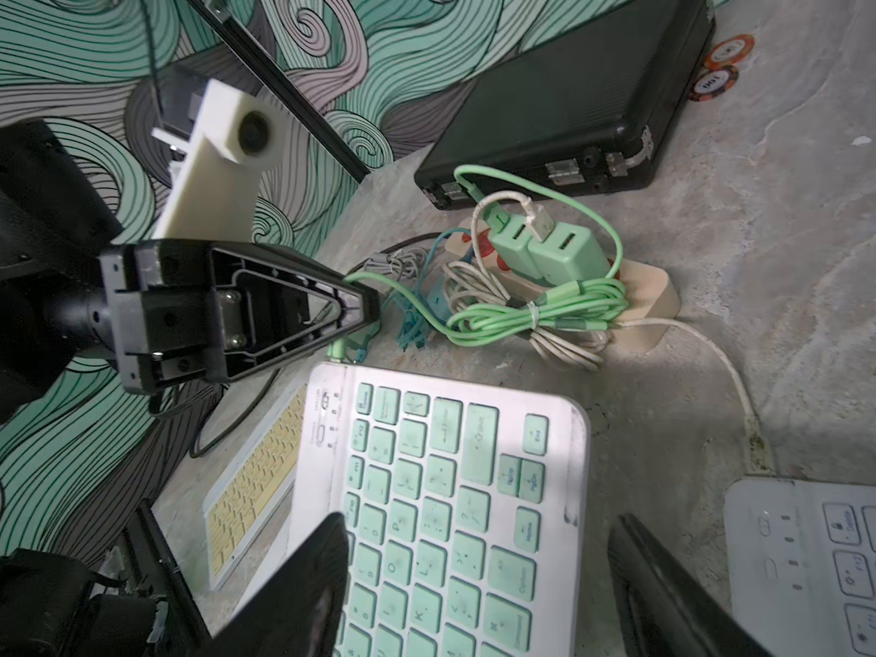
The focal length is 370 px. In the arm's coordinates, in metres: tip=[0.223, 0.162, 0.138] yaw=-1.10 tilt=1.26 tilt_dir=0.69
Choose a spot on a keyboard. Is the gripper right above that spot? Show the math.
Keyboard: at (450, 466)
Going straight down, the gripper lands at: (555, 571)
Gap right in the image ~ -0.035 m
Gap up in the image ~ 0.036 m
Image right, in the arm's axes = (cos(yaw), sin(yaw)) = (cos(-1.10), sin(-1.10)) = (0.454, -0.891)
Image up, in the arm's axes = (-sin(yaw), cos(yaw)) = (0.891, 0.454)
Move = gap right * image right + gap up * image up = -0.035 * (0.454, -0.891) + 0.036 * (0.891, 0.454) = (0.016, 0.048) m
Target = tip + move = (0.223, 0.162) + (0.016, 0.048) = (0.239, 0.210) m
Distance to move = sqrt(0.016**2 + 0.048**2) = 0.051 m
Lined up (within 0.02 m)? 0.051 >= 0.02, so no
